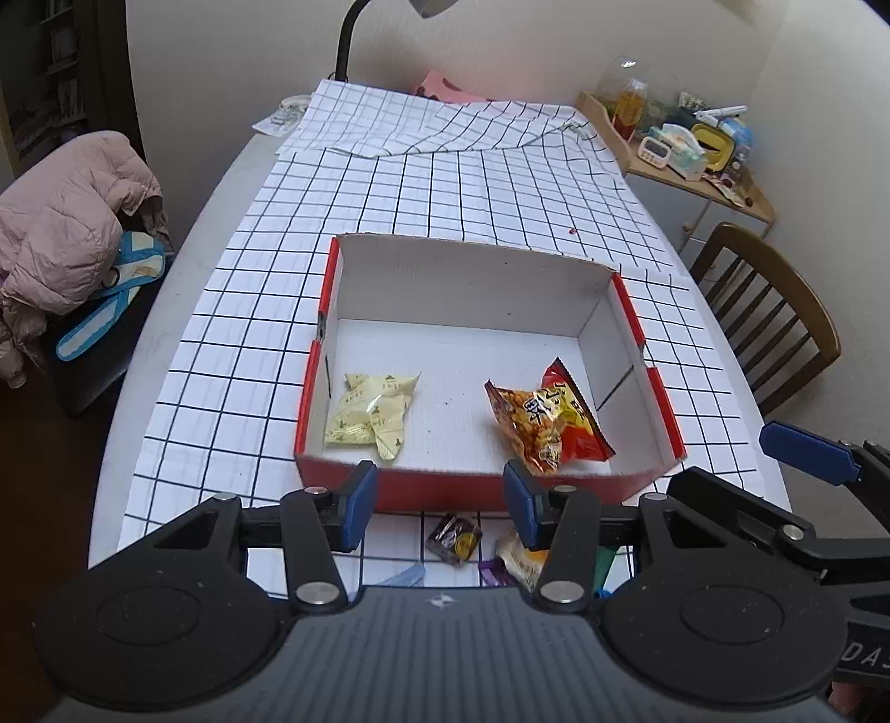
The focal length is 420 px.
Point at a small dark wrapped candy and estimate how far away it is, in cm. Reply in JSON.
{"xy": [455, 538], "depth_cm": 29.4}
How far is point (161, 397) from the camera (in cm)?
33.8
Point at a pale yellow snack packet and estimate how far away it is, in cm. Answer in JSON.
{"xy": [373, 415], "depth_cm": 32.8}
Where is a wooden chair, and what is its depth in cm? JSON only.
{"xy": [774, 312], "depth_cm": 79.0}
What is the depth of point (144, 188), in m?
0.755
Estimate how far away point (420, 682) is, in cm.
4.2
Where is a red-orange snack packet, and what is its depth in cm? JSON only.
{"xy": [548, 420], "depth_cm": 32.1}
